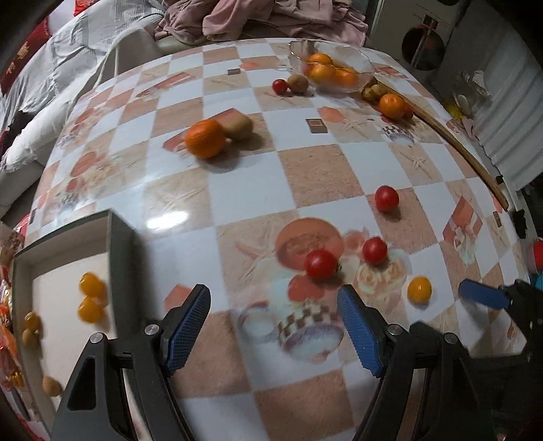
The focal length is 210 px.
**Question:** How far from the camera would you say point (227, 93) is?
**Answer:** I'd say 22.5 centimeters.

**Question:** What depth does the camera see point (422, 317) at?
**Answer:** The camera is 13.5 centimeters from point (422, 317).

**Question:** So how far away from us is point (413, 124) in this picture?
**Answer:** That's 22.7 centimeters.

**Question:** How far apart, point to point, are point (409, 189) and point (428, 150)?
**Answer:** About 9.7 centimeters.

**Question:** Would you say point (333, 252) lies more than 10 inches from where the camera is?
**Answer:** nope

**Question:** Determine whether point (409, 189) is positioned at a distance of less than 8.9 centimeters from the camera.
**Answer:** nope

